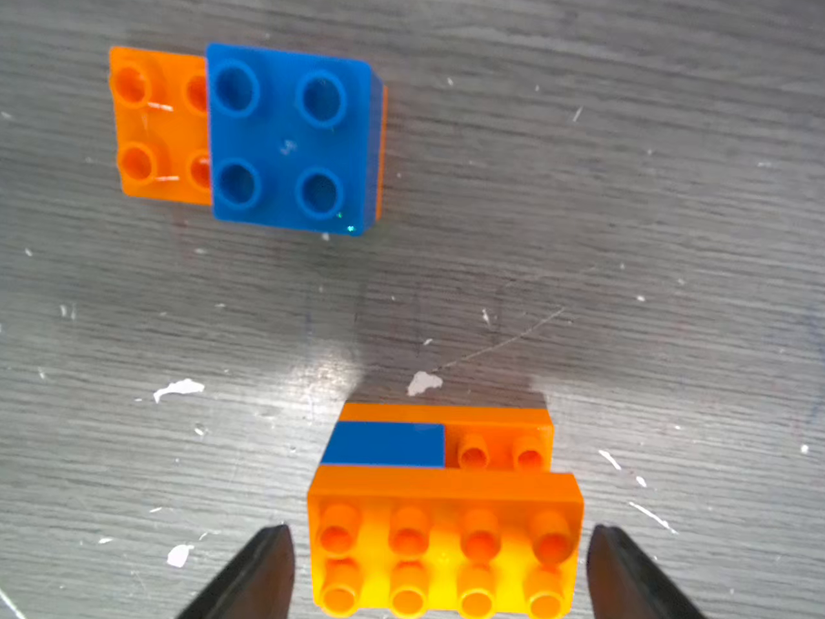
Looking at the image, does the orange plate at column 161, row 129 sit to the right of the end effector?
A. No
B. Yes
A
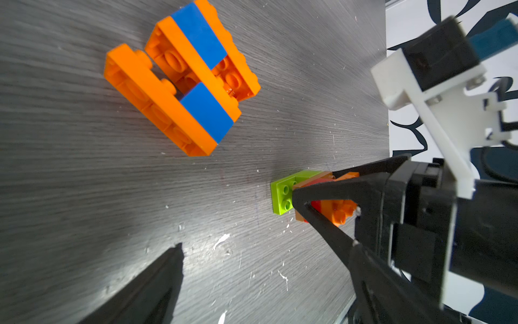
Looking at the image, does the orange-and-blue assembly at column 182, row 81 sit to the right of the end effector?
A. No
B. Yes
A
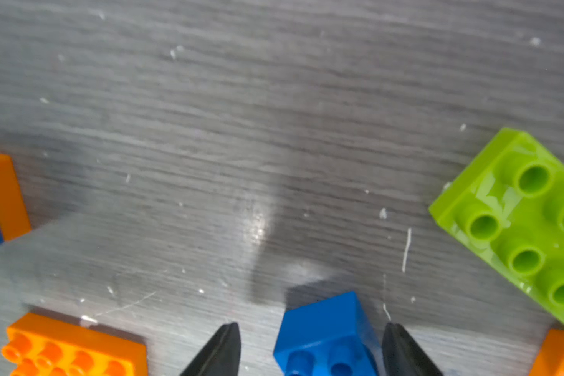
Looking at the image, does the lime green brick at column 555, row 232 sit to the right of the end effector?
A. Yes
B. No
A
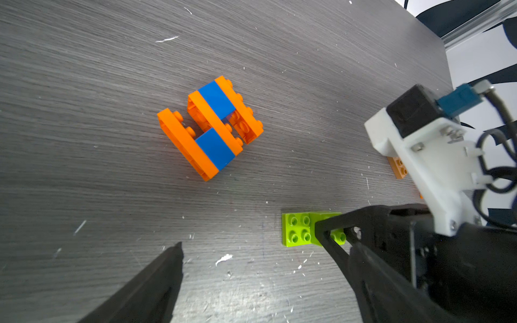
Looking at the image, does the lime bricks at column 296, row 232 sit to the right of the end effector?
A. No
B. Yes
B
